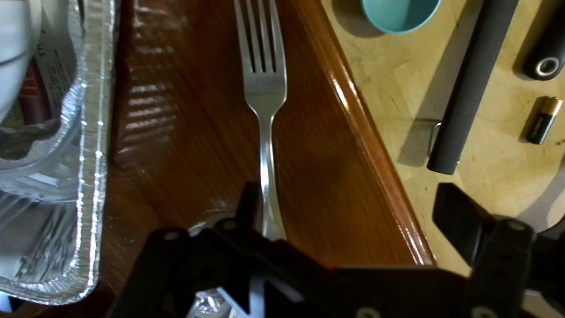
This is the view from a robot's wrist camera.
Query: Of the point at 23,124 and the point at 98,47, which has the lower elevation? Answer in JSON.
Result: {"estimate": "point at 23,124"}
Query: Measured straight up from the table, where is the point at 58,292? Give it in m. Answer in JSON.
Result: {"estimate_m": 0.07}
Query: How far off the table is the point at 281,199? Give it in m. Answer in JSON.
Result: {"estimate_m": 0.00}
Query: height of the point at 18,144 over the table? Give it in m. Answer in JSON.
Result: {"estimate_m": 0.03}
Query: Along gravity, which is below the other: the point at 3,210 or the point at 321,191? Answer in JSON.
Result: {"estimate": "point at 321,191"}
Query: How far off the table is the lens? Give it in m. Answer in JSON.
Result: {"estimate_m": 0.21}
